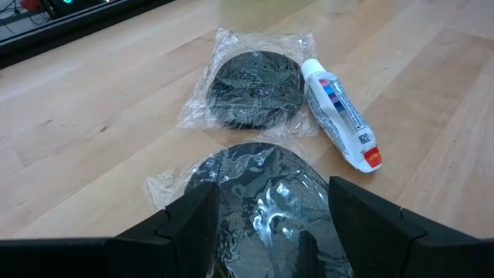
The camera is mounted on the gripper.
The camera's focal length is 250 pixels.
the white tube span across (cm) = 2
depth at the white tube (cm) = 14
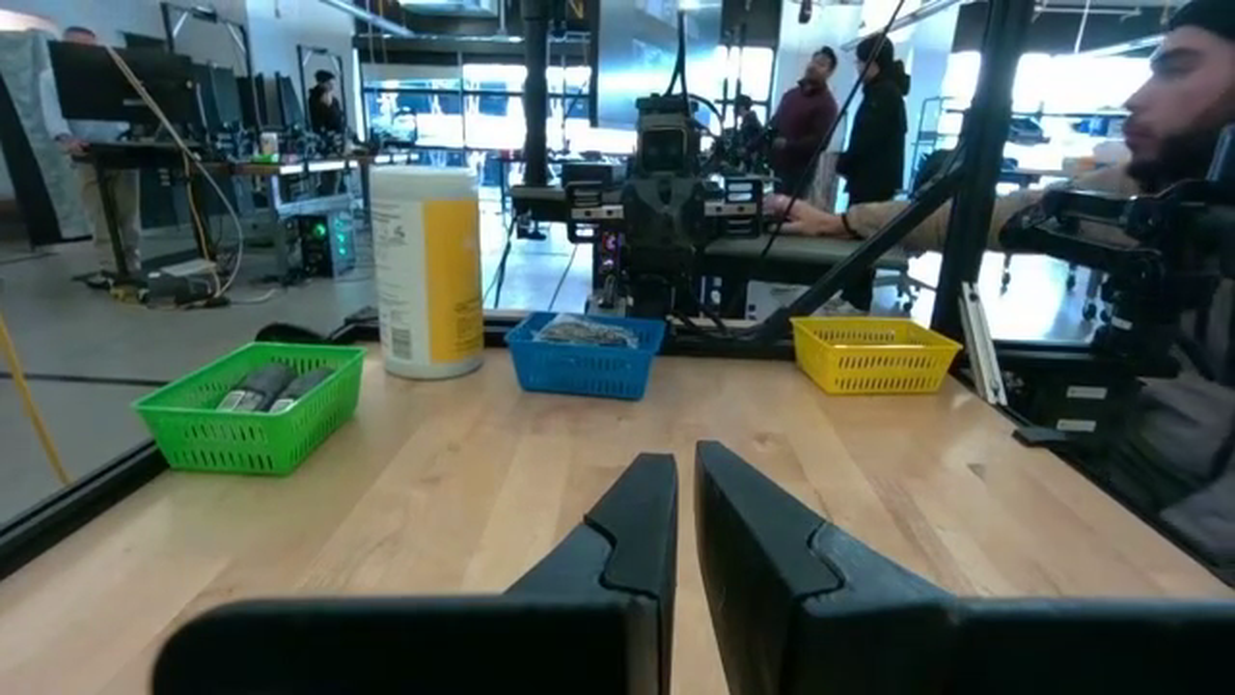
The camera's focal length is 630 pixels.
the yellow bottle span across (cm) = 10
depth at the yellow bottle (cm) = 60
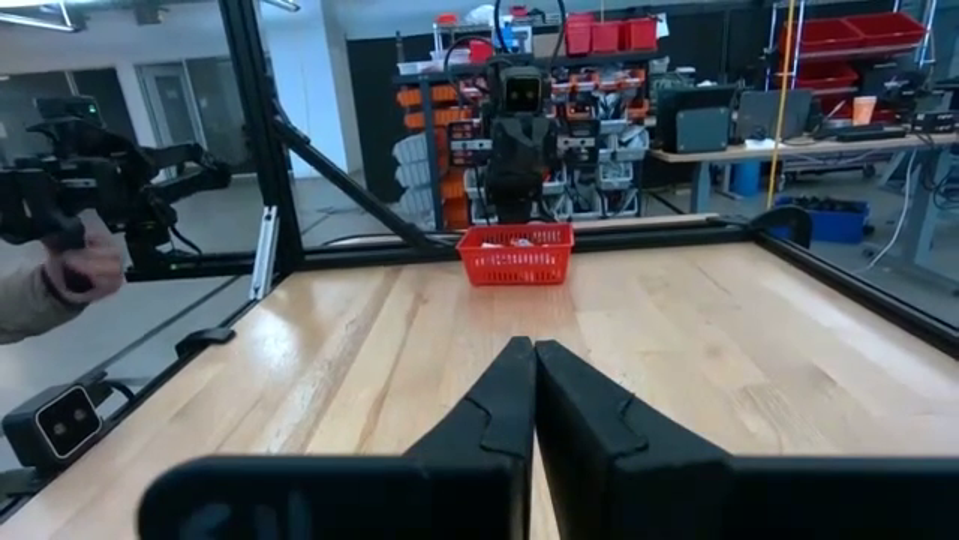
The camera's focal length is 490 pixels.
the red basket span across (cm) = 15
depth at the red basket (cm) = 64
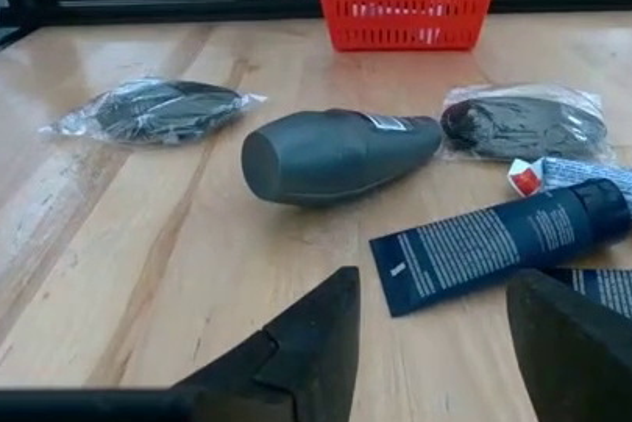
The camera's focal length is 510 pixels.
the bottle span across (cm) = 4
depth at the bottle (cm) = 23
